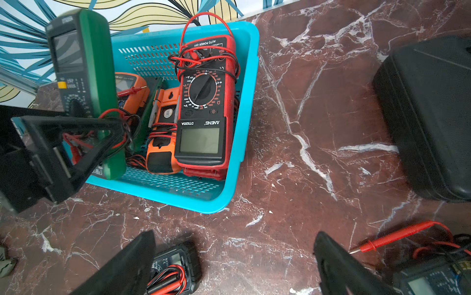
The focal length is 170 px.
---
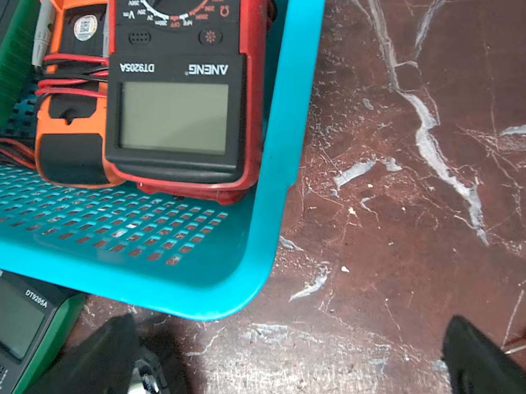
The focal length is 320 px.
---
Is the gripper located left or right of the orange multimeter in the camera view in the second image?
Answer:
right
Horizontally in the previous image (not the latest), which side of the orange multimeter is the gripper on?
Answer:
right
